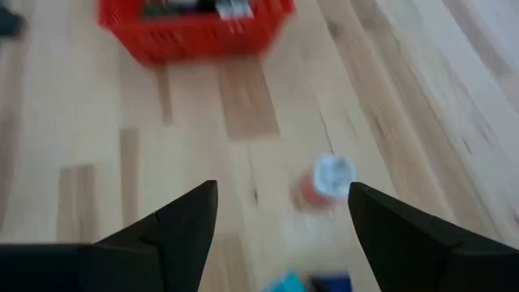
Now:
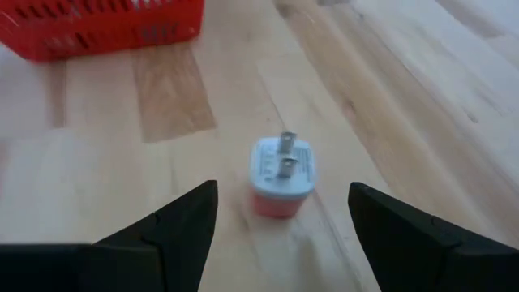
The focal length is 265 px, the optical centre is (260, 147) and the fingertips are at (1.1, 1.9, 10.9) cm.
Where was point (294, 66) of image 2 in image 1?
[339, 87]
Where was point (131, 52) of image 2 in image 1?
[215, 62]
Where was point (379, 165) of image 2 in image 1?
[393, 178]
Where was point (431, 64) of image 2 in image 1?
[446, 96]
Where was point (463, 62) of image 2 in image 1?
[472, 98]
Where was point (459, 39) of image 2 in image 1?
[474, 74]
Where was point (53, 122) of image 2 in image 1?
[163, 119]
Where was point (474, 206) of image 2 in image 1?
[453, 215]
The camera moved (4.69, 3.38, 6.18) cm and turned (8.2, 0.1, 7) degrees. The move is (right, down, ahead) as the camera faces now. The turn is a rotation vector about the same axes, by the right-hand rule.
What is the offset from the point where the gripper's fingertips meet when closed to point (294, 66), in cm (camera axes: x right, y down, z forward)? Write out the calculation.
In image 1: (339, 87)
Lens distortion: small
Without the rotation = (339, 87) rotated by (-8.2, -0.1, -7) degrees = (331, 117)
Disparity in y = 117 − 66 = 51 px
Pixels from centre = 117 − 147 = -30 px
Depth = (focal length × move down − pixels from centre × move ahead) ÷ disparity = (265 × 3.38 − (-30) × 6.18) ÷ 51 = (895.7 − (-185.4)) ÷ 51 = 1081.1 ÷ 51 = 21.2 cm
Right of the camera = (x − centre x) × depth ÷ focal length = (294 − 260) × 21.2 ÷ 265 = 2.7 cm
Down from the camera = (y − centre y) × depth ÷ focal length = (66 − 147) × 21.2 ÷ 265 = -6.5 cm
From the fingertips = (right, down, depth) − fingertips = (2.7, -6.5, 21.2) − (1.1, 1.9, 10.9) = (1.6, -8.4, 10.3) cm
Between the fingers? no
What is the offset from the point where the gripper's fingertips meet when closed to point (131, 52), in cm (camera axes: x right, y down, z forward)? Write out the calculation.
In image 1: (215, 62)
Lens distortion: small
Without the rotation = (215, 62) rotated by (-8.2, -0.1, -7) degrees = (209, 108)
Disparity in x = 209 − 131 = 78 px
Pixels from centre = 209 − 260 = -51 px
Depth = (focal length × move right − pixels from centre × move ahead) ÷ disparity = (265 × 4.69 − (-51) × 6.18) ÷ 78 = (1242.85 − (-315.18)) ÷ 78 = 1558.03 ÷ 78 = 20.0 cm
Right of the camera = (x − centre x) × depth ÷ focal length = (131 − 260) × 20.0 ÷ 265 = -9.7 cm
Down from the camera = (y − centre y) × depth ÷ focal length = (52 − 147) × 20.0 ÷ 265 = -7.2 cm
From the fingertips = (right, down, depth) − fingertips = (-9.7, -7.2, 20.0) − (1.1, 1.9, 10.9) = (-10.8, -9.1, 9.1) cm
Between the fingers? no
